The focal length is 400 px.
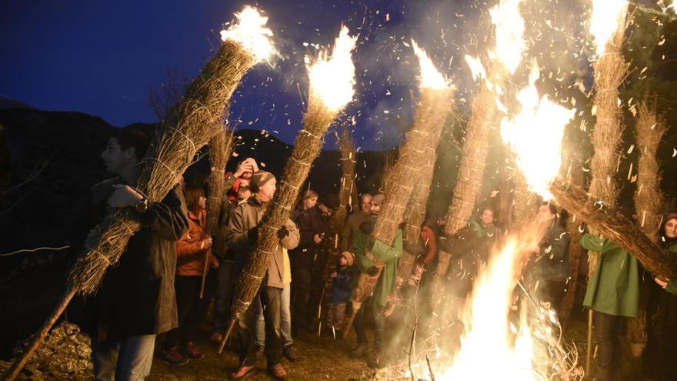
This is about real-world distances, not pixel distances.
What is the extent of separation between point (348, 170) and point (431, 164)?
94.9 inches

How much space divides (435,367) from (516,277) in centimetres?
186

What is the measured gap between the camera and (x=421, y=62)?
233 inches

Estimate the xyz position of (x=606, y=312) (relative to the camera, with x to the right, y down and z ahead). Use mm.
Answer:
(2979, 1359, 4457)

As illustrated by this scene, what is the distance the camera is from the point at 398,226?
5480 millimetres

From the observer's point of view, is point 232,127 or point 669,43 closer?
point 232,127

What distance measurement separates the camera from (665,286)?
4.29m

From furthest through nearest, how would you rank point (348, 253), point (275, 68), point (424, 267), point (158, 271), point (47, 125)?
point (47, 125) > point (424, 267) > point (348, 253) > point (275, 68) > point (158, 271)

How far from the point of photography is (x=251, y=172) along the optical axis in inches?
241

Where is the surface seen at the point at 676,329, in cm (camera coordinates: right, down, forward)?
(421, 172, 499)

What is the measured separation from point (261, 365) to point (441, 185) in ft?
51.3

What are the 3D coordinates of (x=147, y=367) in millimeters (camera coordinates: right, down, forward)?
(-1268, 1174, 2660)

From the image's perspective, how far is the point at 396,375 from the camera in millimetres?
4402

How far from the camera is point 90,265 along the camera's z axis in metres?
2.70

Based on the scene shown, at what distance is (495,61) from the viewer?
709 centimetres

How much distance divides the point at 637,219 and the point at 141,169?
7.21 m

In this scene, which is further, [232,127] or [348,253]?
[232,127]

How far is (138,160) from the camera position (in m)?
2.97

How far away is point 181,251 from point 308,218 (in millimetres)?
2185

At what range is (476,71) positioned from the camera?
660cm

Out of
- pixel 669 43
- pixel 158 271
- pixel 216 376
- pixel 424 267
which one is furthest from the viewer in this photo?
pixel 669 43

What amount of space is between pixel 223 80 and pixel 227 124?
3.04m

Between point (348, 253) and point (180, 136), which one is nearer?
point (180, 136)
